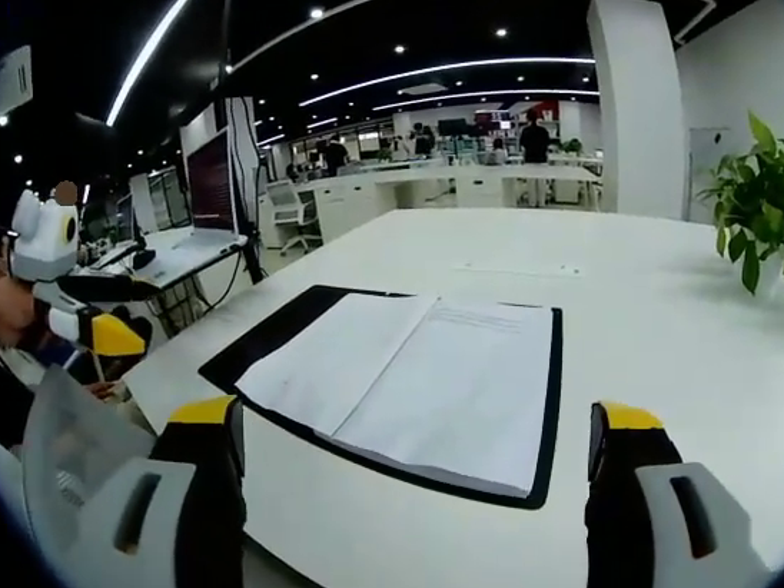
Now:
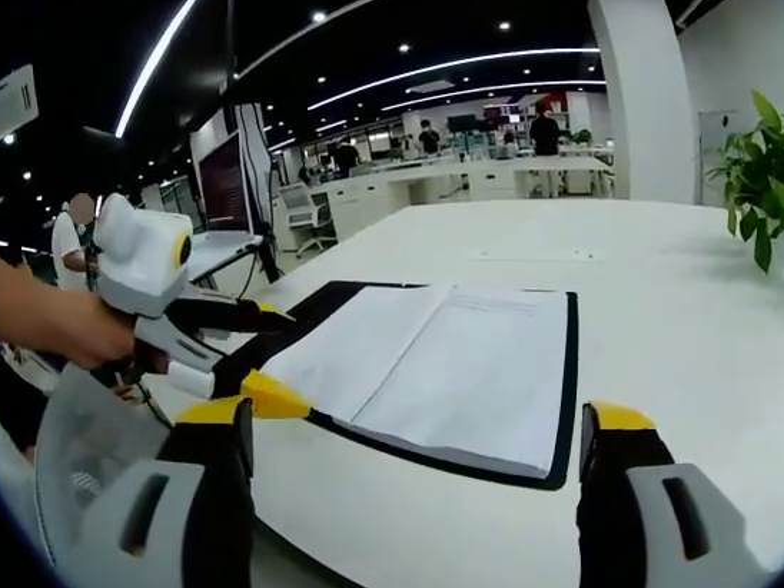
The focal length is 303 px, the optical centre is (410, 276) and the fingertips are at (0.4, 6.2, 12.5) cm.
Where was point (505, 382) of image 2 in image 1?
[488, 401]
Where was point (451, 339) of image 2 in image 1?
[435, 353]
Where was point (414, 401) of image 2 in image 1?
[397, 416]
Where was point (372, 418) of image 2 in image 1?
[354, 432]
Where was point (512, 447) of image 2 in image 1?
[493, 468]
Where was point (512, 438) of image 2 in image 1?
[494, 459]
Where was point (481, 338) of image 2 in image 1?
[464, 353]
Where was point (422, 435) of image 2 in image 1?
[405, 452]
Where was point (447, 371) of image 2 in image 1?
[430, 386]
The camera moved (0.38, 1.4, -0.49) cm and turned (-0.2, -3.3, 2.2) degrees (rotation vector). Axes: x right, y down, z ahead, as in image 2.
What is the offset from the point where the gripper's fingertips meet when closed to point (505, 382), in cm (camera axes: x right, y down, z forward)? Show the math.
In image 1: (488, 401)
Lens distortion: too large to triangulate
Estimated depth ≈ 27.6 cm
Right of the camera ≈ 9.4 cm
Down from the camera ≈ 10.5 cm
From the fingertips = (right, down, depth) - fingertips = (9.4, 10.5, 27.6) - (0.4, 6.2, 12.5) = (9.0, 4.3, 15.1) cm
Between the fingers? no
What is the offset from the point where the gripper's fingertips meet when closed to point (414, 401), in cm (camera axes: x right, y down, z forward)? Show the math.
In image 1: (397, 416)
Lens distortion: too large to triangulate
Estimated depth ≈ 27.8 cm
Right of the camera ≈ 0.3 cm
Down from the camera ≈ 12.2 cm
From the fingertips = (right, down, depth) - fingertips = (0.3, 12.2, 27.8) - (0.4, 6.2, 12.5) = (-0.1, 6.0, 15.3) cm
Between the fingers? no
